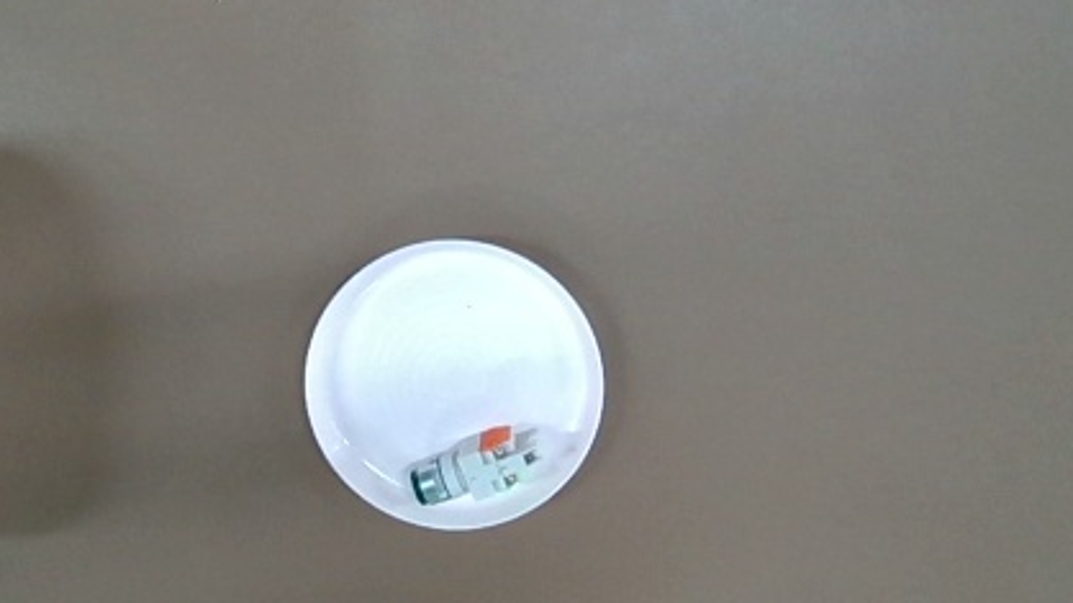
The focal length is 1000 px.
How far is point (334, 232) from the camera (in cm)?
61.9
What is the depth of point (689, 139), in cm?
60.4
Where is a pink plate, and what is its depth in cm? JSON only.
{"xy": [440, 339], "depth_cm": 62.3}
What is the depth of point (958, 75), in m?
0.59
